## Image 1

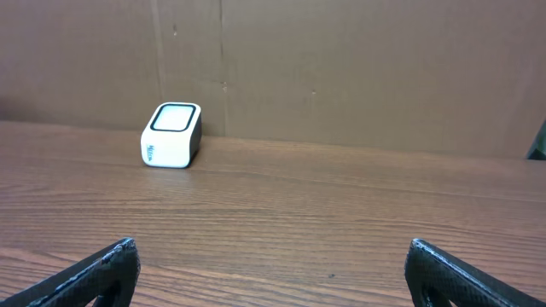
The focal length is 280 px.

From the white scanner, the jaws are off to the right as seen in the photo.
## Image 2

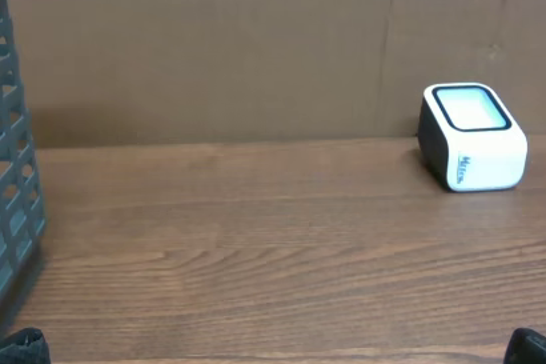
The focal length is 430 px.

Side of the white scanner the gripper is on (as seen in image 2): left
